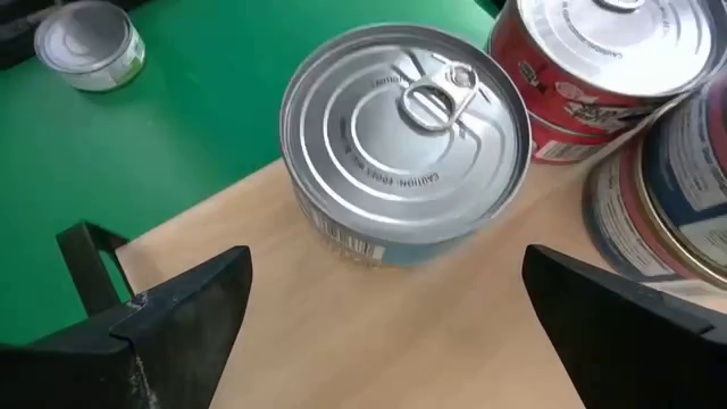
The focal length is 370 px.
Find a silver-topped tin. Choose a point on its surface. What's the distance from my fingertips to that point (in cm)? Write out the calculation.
Where the fingertips would meet: at (398, 268), depth ≈ 10.9 cm
Silver-topped tin: at (406, 148), depth ≈ 12.5 cm
Forward = object depth − fingertip depth = 12.5 − 10.9 = 1.6 cm
Right of the fingertips ≈ 0.4 cm
Down from the fingertips ≈ -3.8 cm
Straight-line distance = √(forward² + right² + down²) = √(1.6² + 0.4² + (-3.8)²) = 4.1 cm
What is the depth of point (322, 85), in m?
0.132
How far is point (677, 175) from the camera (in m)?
0.133
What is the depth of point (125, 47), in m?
0.351
